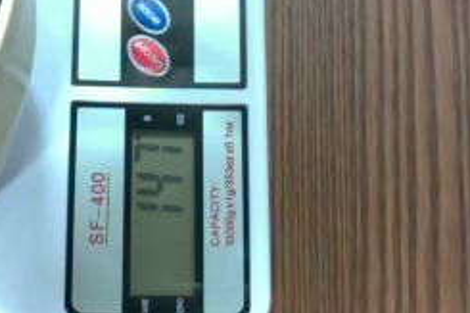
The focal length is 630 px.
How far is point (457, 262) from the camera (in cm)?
20.2
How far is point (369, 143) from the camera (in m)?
0.210
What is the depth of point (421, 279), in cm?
20.2
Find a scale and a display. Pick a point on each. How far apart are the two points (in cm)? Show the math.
Scale: at (112, 250), depth: about 19.1 cm
Display: at (164, 150), depth: about 19.6 cm
Difference across the image: about 3.5 cm
Depth difference = 19.6 - 19.1 = 0.5 cm
Straight-line distance = sqrt(difference across the image^2 + depth difference^2) = sqrt(3.5^2 + 0.5^2) = 3.5 cm
